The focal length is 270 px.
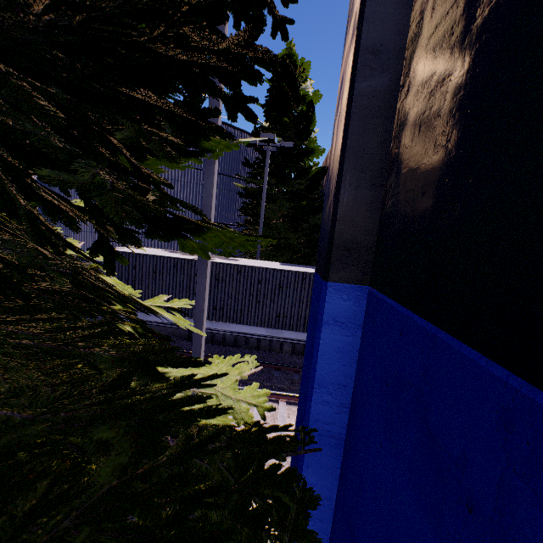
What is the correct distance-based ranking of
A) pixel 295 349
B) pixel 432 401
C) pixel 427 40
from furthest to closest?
pixel 295 349, pixel 427 40, pixel 432 401

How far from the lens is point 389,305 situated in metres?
2.38

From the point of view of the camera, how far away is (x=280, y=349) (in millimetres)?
10719

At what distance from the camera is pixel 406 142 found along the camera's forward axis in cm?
241

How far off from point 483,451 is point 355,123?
2.82 metres

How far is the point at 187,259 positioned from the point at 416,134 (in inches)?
374

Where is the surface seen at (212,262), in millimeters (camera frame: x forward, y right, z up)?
(10531, -2287, 346)

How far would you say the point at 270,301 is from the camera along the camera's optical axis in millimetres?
10602

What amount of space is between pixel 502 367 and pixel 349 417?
2.38 m

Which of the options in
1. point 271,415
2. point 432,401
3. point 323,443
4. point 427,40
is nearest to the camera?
point 432,401

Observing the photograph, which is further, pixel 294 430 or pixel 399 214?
pixel 294 430

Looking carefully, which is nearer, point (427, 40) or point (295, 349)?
point (427, 40)

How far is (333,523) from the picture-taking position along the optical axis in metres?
3.33

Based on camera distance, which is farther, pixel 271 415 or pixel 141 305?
pixel 271 415

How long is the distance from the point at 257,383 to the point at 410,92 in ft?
12.9

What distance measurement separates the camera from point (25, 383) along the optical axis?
91 cm

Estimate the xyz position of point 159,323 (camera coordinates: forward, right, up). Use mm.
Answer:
(10789, -4434, -2074)

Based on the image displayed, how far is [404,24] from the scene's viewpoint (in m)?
2.65

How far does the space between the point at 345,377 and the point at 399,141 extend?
2571 mm

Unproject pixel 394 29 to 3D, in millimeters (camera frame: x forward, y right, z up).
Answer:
(2666, 1204, 2379)

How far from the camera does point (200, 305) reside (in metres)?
4.78

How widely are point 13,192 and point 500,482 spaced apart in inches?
142

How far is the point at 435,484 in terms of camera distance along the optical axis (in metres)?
1.49
